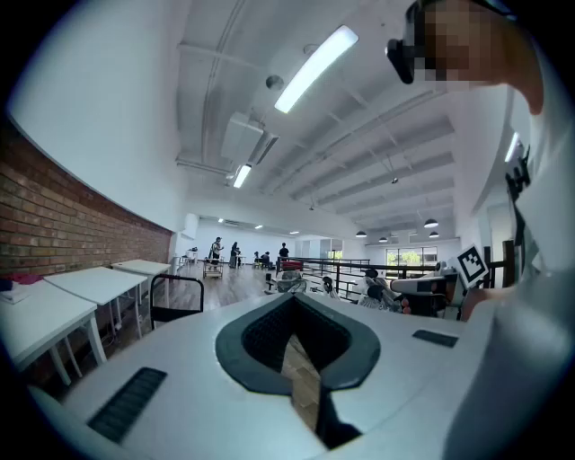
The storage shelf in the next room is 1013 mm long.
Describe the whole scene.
This is a wide fisheye view of a large, bright indoor room with a white ceiling and long lights. White tables stand along the left side, and several people are in the distance. A person is close to the camera on the right, and a dark gripper is at the bottom.

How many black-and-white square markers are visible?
There is one black-and-white square marker.

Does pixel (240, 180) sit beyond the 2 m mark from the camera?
Yes.

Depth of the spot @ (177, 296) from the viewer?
Approx. 2.16 m.

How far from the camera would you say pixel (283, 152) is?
Approx. 2.93 m.

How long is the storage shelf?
The storage shelf is 1013 mm long.

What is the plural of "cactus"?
The plural of "cactus" is "cacti" or "cactuses".

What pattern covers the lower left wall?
Brick

